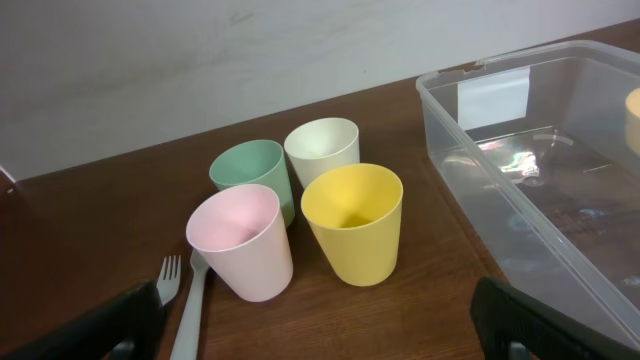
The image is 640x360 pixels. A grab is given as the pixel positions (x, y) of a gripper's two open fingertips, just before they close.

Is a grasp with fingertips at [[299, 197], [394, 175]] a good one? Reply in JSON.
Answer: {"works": false, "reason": "slips"}

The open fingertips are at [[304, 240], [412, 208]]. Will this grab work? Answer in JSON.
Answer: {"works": true}

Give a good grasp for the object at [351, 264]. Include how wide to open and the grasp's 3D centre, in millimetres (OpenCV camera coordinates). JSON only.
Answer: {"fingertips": [[302, 231], [411, 208]], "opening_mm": 90, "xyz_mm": [28, 32, 265]}

